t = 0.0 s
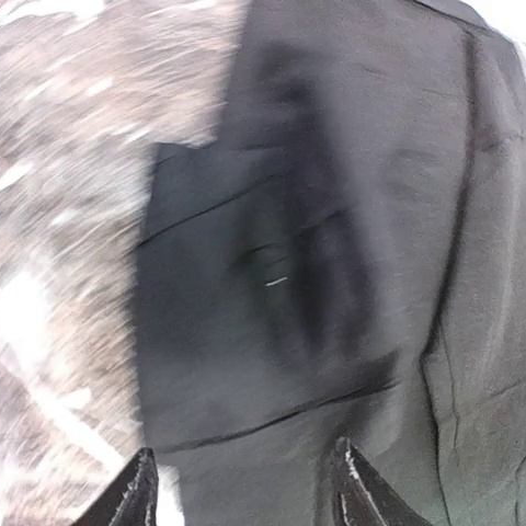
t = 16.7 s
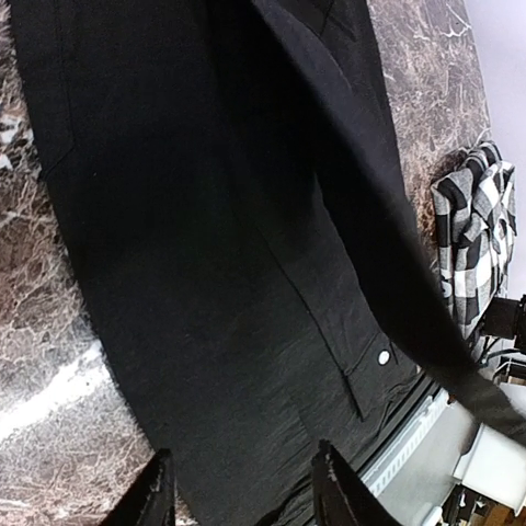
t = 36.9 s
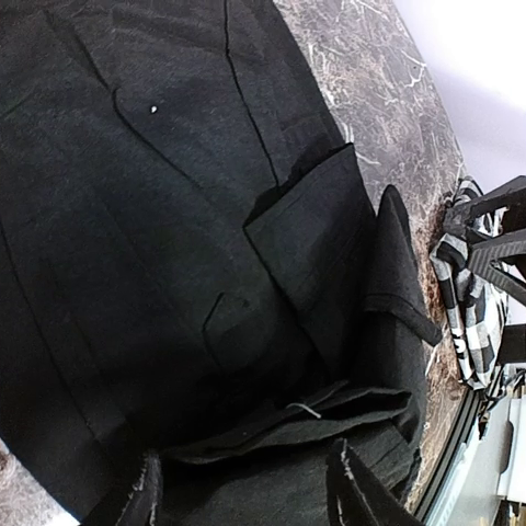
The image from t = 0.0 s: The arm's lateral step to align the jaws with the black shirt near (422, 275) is 11.3 centimetres to the right.
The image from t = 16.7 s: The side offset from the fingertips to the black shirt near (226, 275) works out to 0.9 centimetres to the left.
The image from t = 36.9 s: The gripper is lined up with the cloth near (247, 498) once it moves 0.1 centimetres to the right and 3.7 centimetres down.
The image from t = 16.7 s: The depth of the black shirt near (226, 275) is 19.5 centimetres.
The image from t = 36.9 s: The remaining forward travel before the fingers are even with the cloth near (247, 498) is 1.0 centimetres.
